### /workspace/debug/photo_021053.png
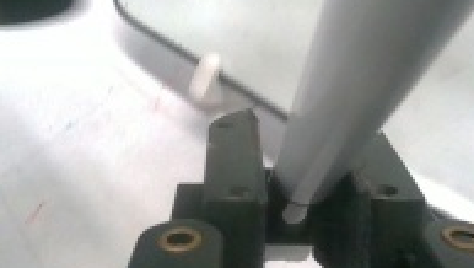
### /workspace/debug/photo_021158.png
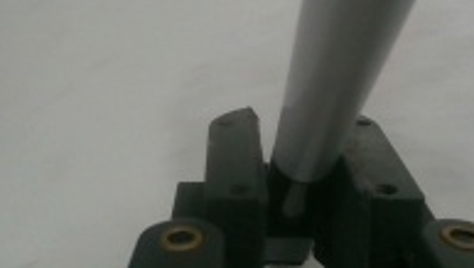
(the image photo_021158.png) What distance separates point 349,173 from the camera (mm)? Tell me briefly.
Roughly 81 millimeters from the viewpoint.
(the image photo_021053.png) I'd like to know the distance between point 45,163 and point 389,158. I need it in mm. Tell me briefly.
Estimated: 239 millimeters.
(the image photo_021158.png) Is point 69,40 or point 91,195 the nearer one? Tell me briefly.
Point 91,195 sits closer.
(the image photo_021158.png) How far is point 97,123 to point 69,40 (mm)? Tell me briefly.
Around 41 millimeters, point to point.
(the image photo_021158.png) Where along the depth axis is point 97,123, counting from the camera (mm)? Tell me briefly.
Around 166 millimeters.
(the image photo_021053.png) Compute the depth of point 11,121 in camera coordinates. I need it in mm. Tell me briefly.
It's roughly 320 millimeters from the lens.
